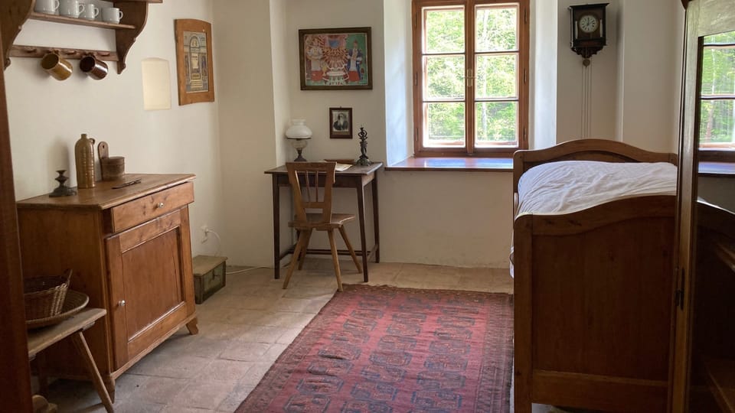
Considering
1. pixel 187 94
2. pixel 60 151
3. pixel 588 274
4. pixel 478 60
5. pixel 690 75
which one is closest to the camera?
pixel 690 75

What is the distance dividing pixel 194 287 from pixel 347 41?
7.12ft

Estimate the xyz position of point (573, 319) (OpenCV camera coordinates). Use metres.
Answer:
(0.73, 0.40, 2.40)

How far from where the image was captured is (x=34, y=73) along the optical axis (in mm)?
3232

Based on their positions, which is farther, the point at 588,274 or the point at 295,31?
the point at 295,31

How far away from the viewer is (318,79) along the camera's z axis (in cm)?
531

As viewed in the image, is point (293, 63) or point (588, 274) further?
point (293, 63)

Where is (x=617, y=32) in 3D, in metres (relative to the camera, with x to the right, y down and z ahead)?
(1.65, -1.15, 4.50)

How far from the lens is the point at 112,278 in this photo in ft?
10.1

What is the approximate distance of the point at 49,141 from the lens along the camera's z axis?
334 cm

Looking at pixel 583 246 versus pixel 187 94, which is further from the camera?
pixel 187 94

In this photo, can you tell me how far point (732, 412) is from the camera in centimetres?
147

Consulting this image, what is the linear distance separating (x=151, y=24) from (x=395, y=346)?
8.16 ft

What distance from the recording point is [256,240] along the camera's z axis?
5.30 m

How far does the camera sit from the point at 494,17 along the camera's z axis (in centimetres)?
557

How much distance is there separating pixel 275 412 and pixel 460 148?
3.31m

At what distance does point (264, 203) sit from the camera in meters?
5.25

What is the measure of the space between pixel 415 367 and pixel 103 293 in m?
1.53

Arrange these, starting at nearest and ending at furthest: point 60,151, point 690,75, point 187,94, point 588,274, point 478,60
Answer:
point 690,75
point 588,274
point 60,151
point 187,94
point 478,60

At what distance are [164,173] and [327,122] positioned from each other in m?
1.60

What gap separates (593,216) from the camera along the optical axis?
233 centimetres

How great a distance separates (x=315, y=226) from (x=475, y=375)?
171 centimetres

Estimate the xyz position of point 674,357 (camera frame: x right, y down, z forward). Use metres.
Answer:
(0.87, 0.43, 1.93)
